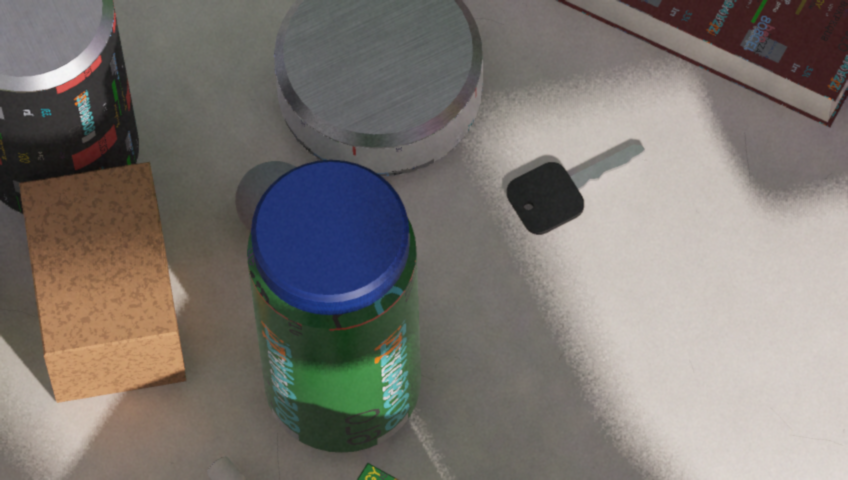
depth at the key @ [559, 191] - 4.8 ft
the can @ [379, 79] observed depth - 4.7 ft
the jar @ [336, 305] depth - 4.2 ft
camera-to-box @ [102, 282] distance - 4.6 ft
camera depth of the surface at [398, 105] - 4.7 ft
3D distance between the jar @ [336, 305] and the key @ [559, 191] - 0.6 ft
